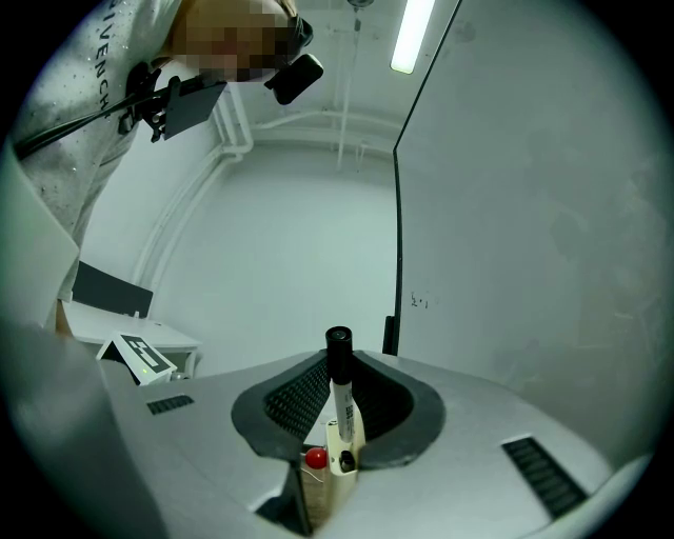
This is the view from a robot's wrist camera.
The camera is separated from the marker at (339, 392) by 0.1 metres.
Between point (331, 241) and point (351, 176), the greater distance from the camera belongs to point (351, 176).
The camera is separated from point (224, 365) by 1.1 metres.
